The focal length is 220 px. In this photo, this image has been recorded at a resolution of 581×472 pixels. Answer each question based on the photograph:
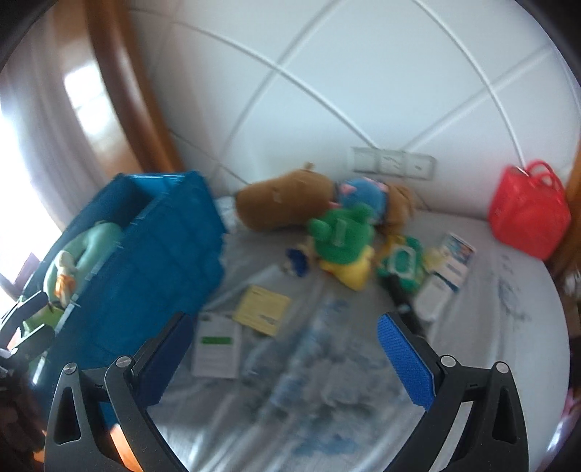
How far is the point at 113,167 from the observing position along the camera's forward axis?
0.691 meters

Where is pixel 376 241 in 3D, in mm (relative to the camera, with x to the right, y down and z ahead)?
(243, -20, 577)

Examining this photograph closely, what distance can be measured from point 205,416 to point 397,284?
0.499 metres

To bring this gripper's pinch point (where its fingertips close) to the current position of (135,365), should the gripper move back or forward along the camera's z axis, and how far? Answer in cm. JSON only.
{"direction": "back", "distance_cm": 6.9}

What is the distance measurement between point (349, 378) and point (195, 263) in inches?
14.77

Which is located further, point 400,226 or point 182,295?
point 400,226

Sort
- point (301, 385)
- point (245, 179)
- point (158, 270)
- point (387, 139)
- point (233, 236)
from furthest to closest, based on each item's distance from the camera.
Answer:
point (245, 179), point (233, 236), point (387, 139), point (301, 385), point (158, 270)

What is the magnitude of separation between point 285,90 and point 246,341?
64.9cm

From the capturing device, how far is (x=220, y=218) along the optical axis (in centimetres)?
45.2

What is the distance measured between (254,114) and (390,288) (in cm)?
60.7

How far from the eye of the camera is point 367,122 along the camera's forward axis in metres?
0.521

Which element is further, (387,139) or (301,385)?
(387,139)

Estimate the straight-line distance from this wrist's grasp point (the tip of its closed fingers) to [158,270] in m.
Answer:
0.291

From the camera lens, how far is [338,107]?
1.681 ft

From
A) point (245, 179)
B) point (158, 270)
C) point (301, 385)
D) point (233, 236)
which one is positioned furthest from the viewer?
point (245, 179)

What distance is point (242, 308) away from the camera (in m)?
0.499

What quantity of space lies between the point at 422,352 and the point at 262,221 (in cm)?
57.5

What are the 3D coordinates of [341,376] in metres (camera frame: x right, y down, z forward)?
(0.106, 0.250, 0.375)

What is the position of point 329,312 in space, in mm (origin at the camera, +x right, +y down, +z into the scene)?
(92, 142, 474)

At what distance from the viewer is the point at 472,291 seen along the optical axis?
1.376 ft

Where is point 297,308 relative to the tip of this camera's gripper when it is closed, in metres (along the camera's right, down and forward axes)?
(0.022, 0.098, 0.359)

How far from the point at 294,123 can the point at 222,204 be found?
404 millimetres

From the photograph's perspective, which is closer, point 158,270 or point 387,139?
point 158,270

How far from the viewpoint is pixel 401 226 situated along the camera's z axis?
0.564 meters

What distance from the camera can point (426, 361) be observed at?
0.064 metres

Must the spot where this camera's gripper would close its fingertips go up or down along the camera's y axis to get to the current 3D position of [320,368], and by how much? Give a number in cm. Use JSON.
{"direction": "down", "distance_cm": 20.1}

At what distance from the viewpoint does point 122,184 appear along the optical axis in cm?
51.8
